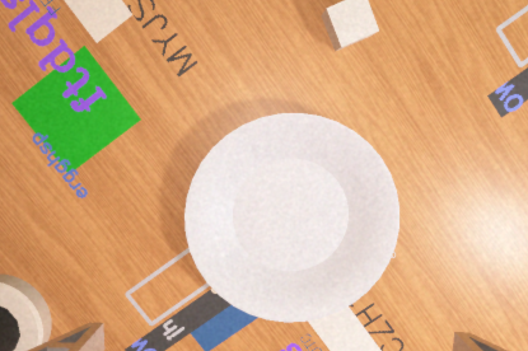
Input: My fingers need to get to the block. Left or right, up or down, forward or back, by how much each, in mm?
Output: right by 60, then up by 113, then forward by 264
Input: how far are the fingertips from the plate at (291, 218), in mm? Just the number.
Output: 290
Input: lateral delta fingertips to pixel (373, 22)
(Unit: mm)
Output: right by 77
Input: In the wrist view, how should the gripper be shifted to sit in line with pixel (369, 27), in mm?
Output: right by 75, then up by 109
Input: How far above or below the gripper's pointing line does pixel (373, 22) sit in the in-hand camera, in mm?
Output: up by 113
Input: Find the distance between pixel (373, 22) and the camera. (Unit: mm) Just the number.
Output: 354
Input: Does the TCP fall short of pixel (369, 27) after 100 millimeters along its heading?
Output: yep
